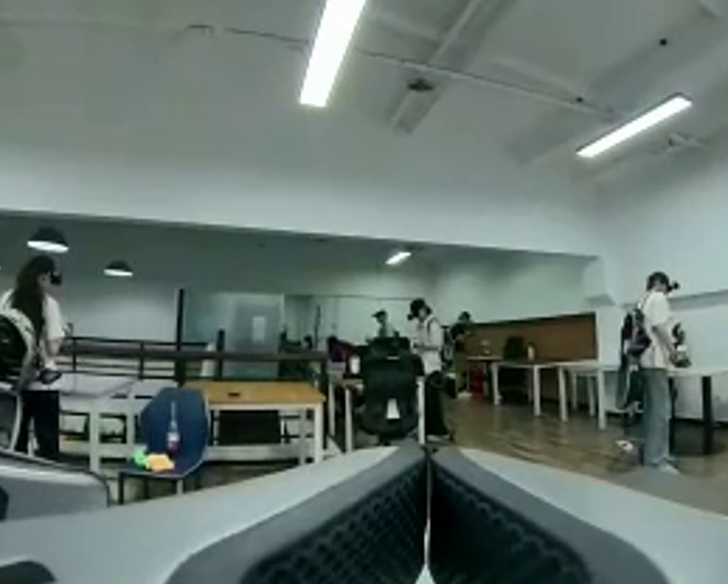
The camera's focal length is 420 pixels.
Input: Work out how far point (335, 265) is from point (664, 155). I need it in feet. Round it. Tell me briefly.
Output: That's roughly 15 feet.
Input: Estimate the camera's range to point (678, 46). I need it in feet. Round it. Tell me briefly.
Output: Depth: 8 feet.
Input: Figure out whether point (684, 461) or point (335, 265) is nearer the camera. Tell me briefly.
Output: Point (684, 461) is nearer.
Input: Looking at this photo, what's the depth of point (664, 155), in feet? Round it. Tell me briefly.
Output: About 13 feet.
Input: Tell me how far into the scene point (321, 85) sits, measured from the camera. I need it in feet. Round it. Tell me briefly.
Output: Somewhere near 9 feet.
